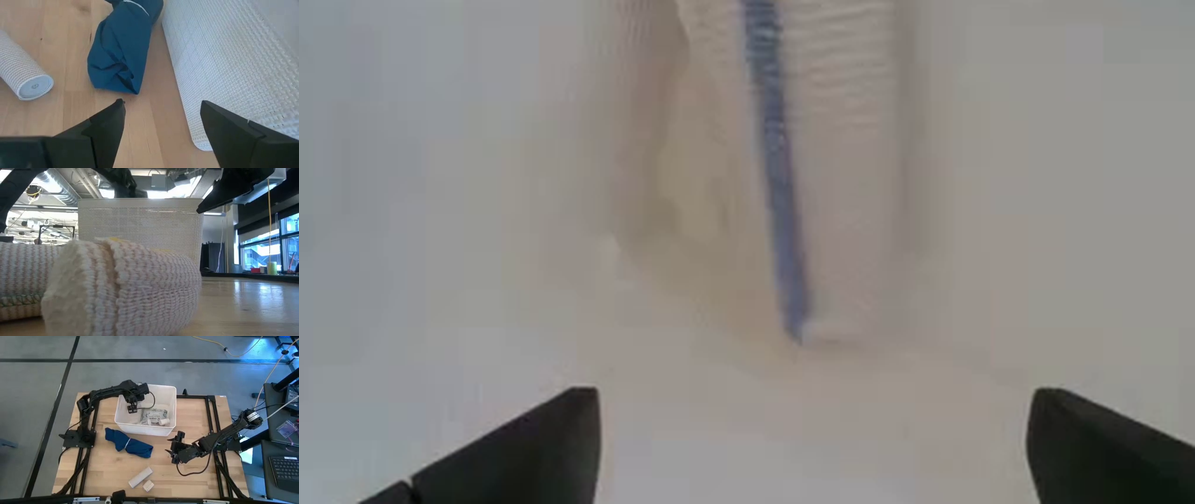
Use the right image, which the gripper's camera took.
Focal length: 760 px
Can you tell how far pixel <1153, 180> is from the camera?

19.2 cm.

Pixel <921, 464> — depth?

23.8 cm.

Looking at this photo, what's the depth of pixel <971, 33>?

19.6 cm.

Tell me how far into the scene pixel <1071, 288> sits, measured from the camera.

20.6 cm.

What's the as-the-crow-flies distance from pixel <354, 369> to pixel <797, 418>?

18.8 cm.

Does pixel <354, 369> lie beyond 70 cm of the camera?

No.

